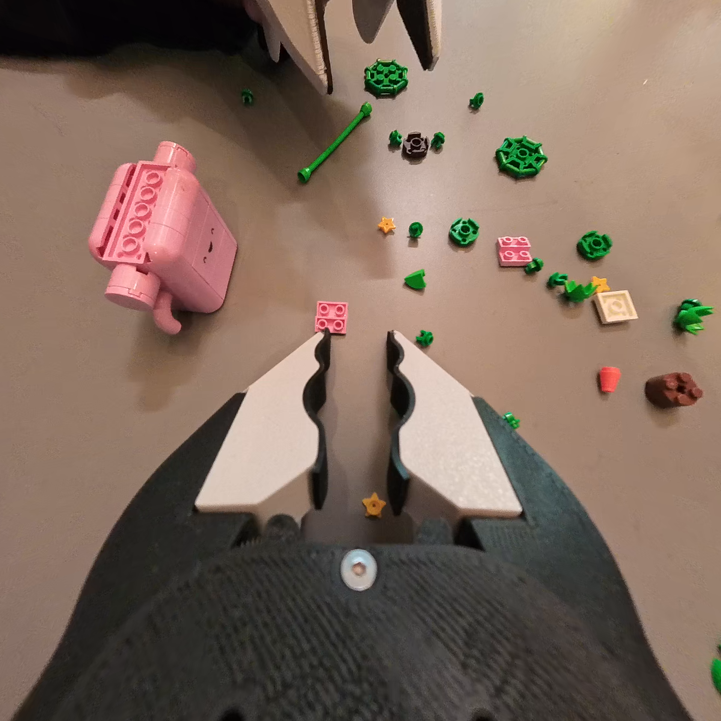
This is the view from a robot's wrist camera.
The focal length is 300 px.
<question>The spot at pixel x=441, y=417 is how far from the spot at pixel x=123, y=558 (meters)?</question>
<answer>0.075</answer>
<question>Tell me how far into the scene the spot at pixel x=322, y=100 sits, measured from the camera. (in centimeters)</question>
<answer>20.0</answer>
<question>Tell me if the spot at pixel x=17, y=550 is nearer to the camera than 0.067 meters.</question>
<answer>no</answer>
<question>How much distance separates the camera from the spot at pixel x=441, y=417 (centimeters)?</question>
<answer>8.5</answer>
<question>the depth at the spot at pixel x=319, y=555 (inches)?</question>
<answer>2.0</answer>
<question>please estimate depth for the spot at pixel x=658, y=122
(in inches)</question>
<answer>7.6</answer>
